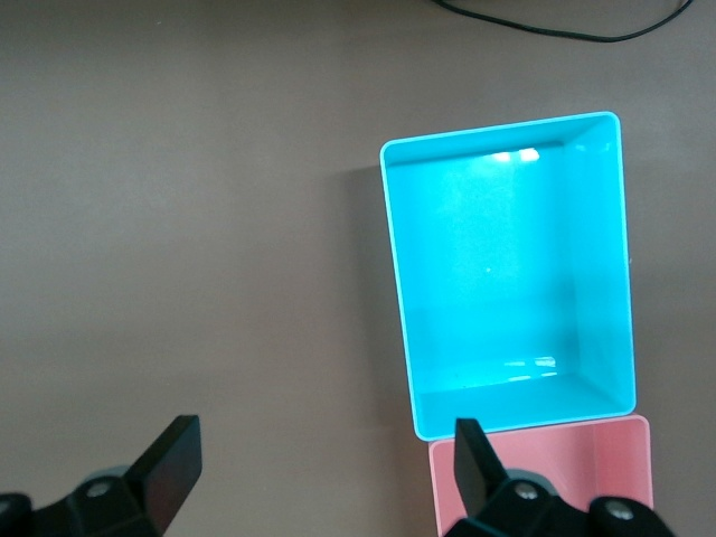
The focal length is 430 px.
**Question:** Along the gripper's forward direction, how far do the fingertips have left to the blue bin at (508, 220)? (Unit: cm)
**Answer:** 38.3 cm.

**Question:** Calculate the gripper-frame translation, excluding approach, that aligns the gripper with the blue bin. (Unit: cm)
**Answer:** Right by 19.8 cm and up by 7.7 cm.

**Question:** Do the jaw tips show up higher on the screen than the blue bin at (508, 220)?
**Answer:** No.

